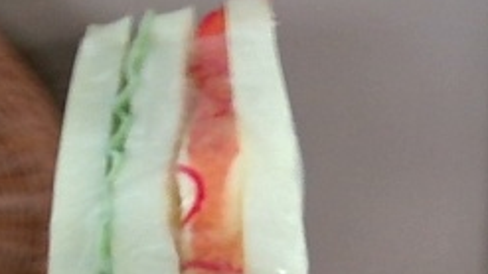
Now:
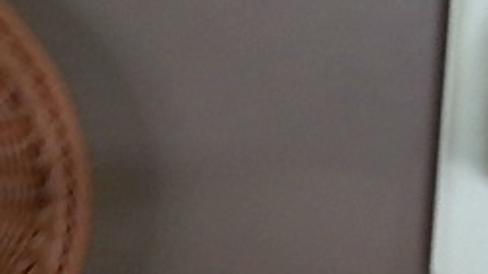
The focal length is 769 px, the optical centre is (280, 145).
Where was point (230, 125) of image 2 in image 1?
hidden
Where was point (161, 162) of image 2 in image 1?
hidden
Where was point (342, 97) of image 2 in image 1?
[384, 89]
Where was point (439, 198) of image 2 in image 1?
out of view
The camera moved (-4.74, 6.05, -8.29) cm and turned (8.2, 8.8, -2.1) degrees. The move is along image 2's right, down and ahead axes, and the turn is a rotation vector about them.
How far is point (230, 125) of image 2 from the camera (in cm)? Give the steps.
Match in image 1: hidden, so can't triangulate
Estimated depth ~ 48.7 cm
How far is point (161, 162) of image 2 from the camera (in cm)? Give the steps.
Match in image 1: hidden, so can't triangulate
Estimated depth ~ 48.9 cm
